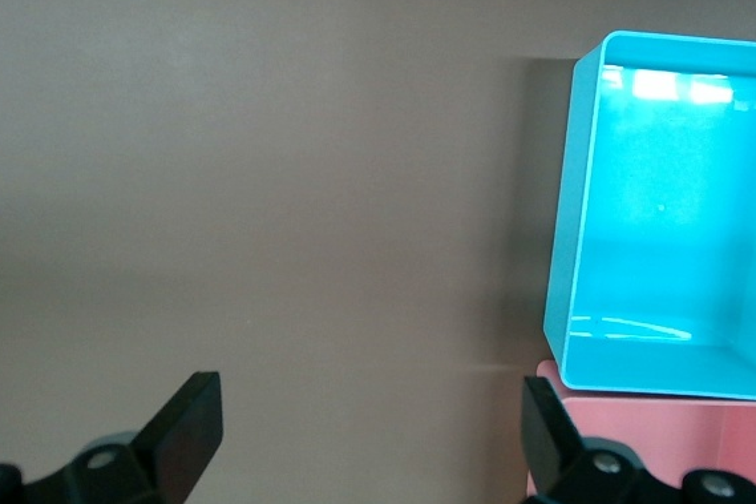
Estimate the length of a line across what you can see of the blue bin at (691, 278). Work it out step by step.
True span ~ 31.6 cm
Opposite edges: (681, 394), (710, 39)
Span in pixels = sqrt((710 - 681)**2 + (394 - 39)**2) = 356 px
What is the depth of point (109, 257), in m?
0.549
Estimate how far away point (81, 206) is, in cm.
54.1
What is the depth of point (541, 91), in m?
0.530
